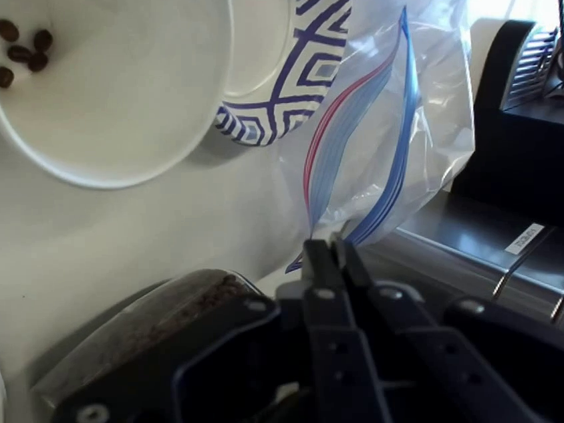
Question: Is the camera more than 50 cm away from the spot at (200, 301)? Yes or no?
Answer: No.

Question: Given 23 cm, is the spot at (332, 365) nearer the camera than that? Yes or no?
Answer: Yes.

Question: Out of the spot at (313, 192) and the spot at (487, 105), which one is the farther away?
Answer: The spot at (487, 105).

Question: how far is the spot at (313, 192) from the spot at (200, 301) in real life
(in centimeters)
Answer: About 14.0 cm.

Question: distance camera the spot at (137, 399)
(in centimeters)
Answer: About 8.6 cm.

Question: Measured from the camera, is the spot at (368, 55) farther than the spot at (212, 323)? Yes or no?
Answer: Yes.

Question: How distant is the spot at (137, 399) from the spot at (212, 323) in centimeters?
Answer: About 2.8 cm.

